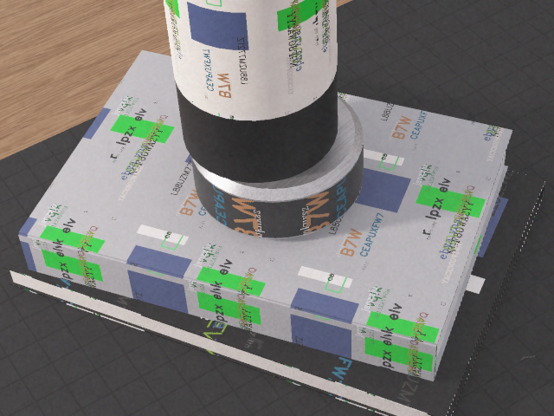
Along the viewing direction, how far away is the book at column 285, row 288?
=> 22.9 inches, roughly.
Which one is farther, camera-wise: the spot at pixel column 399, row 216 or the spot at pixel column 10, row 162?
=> I think the spot at pixel column 10, row 162.
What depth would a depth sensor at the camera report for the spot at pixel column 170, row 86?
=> About 26.9 inches.
